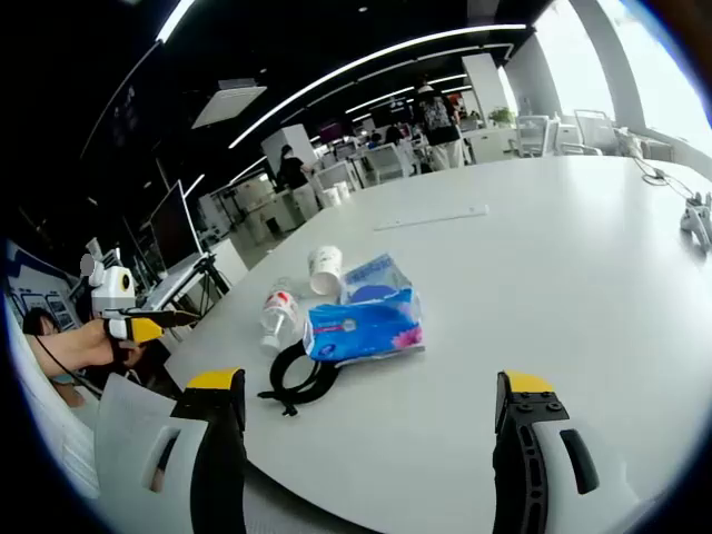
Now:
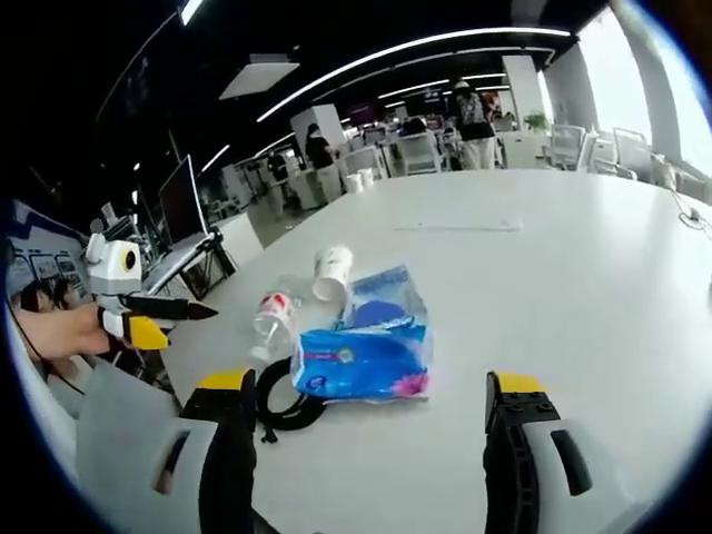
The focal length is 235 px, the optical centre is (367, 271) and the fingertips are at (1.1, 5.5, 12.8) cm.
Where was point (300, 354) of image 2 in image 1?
[310, 330]
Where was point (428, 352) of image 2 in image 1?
[416, 311]
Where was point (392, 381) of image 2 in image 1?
[391, 337]
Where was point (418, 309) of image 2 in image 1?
[404, 284]
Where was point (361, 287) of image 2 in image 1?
[352, 277]
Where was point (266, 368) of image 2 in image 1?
[278, 354]
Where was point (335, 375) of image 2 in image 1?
[342, 342]
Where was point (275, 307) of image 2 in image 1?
[279, 302]
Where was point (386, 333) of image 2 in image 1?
[380, 301]
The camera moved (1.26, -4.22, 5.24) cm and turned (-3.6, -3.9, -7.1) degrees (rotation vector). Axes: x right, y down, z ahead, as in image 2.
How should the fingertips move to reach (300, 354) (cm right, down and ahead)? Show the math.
Same point in image 1: (310, 330)
Lens distortion: too large to triangulate
Depth by eye ≈ 22.5 cm
Right of the camera ≈ -6.8 cm
Down from the camera ≈ 8.6 cm
Offset = (right, down, depth) − fingertips = (-6.8, 8.6, 22.5) − (1.1, 5.5, 12.8) = (-7.9, 3.1, 9.7) cm
Would closing now pinch that exact spot? no
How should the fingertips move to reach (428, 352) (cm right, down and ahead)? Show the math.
Same point in image 1: (416, 311)
Lens distortion: too large to triangulate
Depth by eye ≈ 20.7 cm
Right of the camera ≈ 5.7 cm
Down from the camera ≈ 7.7 cm
Offset = (right, down, depth) − fingertips = (5.7, 7.7, 20.7) − (1.1, 5.5, 12.8) = (4.6, 2.2, 7.9) cm
Would closing now pinch that exact spot? no
